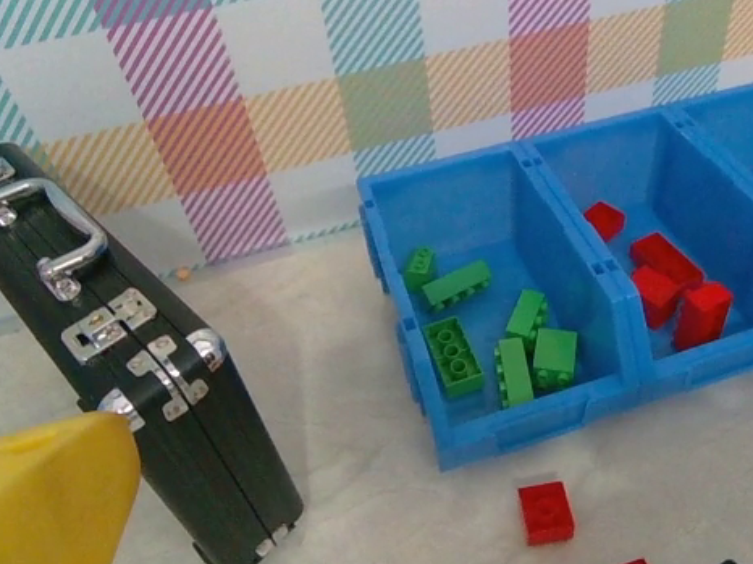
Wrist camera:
Lateral offset direction of the black case @ (134,349) relative to the TCP: left or right?
left

What's the approach distance from the fingertips to the green brick @ (453,357)? Give it in cm. Digits only.
34.3

Along the direction of approach, how far does the black case @ (134,349) lie ahead of the tips? Give it in cm. Digits only.
17.7

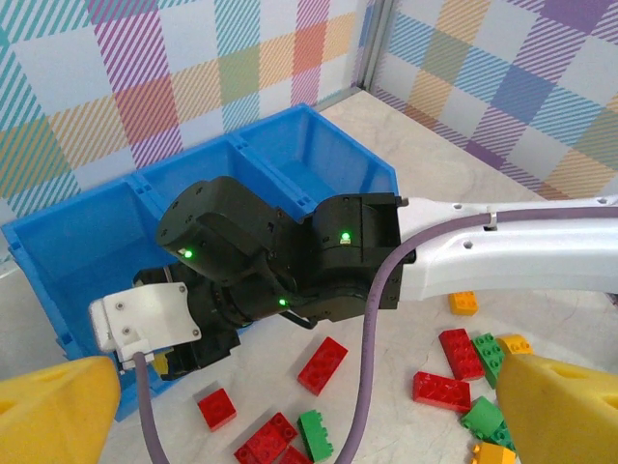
Lateral offset direction of the green brick @ (314,434) relative to the TCP: left or right?
right

What's the approach distance from the fingertips to the binned red lego @ (321,367)? Give it in cm. Digits only.
26.7

Along the direction of approach, how far does the green brick @ (314,434) lie ahead of the tips? Give it in cm. Digits only.
19.7

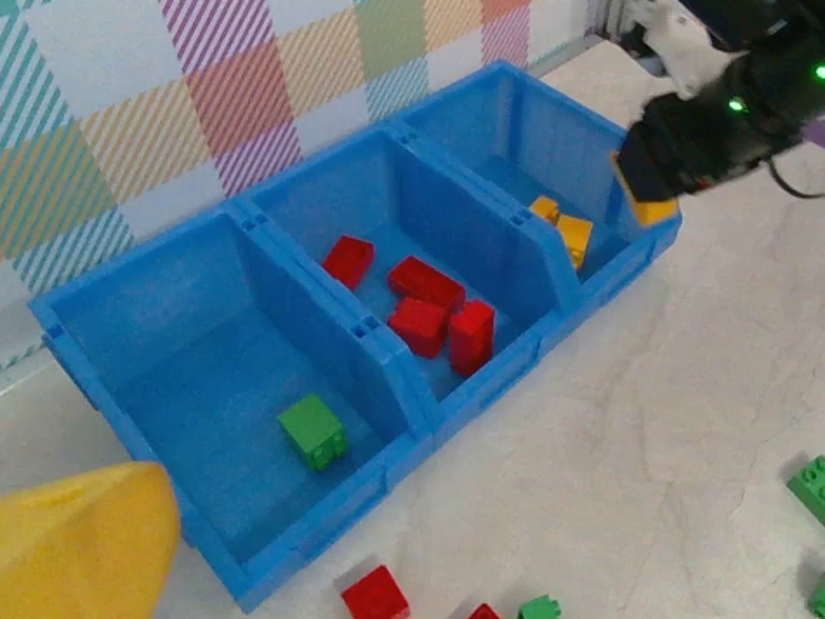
Lateral offset direction of the green lego @ (308,421) relative to the TCP: left or right?
left

What's the approach distance from the fingertips to the green lego @ (308,421)? Give it in cm. Digits only.
31.7

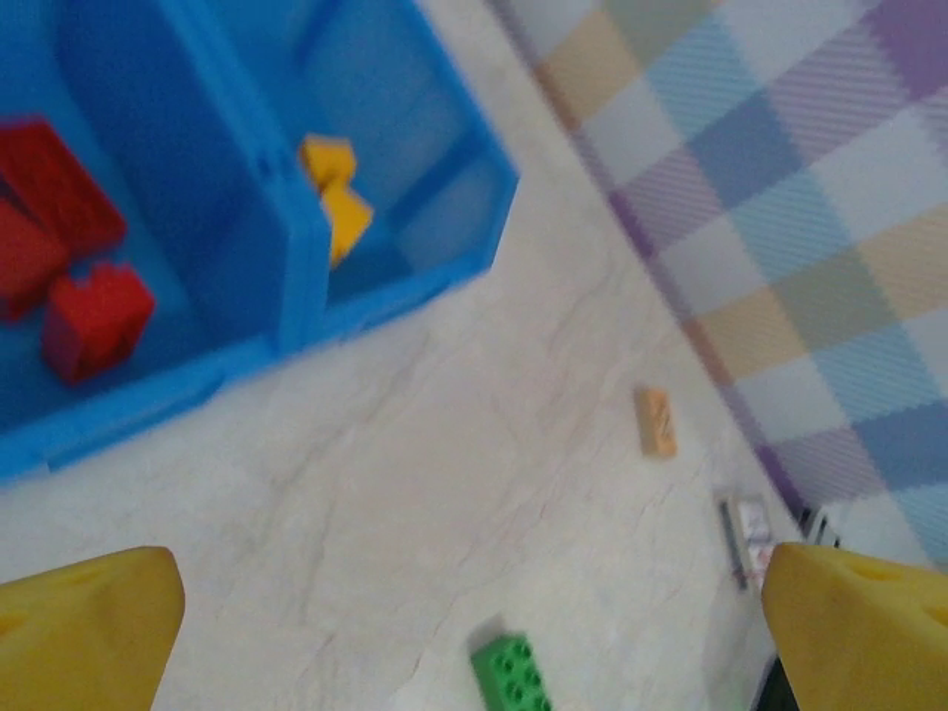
Lateral offset direction of the green lego @ (505,667) relative to the TCP: left or right?
right

What's the approach distance from the fingertips to the green lego @ (505,667)? Give it in cm. Digits only.
15.1

